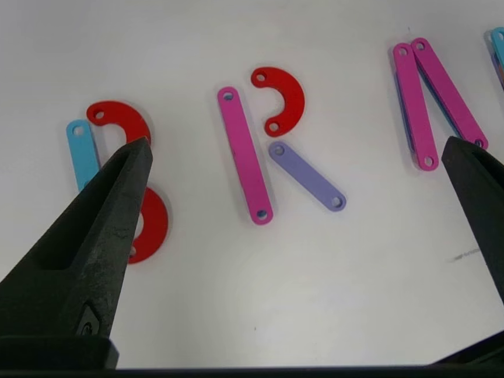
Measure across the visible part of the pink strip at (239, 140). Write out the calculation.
Physical span: about 13.1 cm
Opposite edges: (224, 88), (264, 224)
Span in the image = sqrt((264 - 224)^2 + (224 - 88)^2) = 142 px
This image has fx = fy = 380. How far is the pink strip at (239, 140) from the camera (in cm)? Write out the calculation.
Depth = focal length * physical span / span in the image = 380 * 13.1 / 142 = 35.1 cm
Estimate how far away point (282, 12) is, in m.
0.383
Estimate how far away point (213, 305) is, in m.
0.324
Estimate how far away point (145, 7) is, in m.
0.372
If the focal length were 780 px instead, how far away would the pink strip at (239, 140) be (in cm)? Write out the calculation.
Depth = focal length * physical span / span in the image = 780 * 13.1 / 142 = 72.0 cm
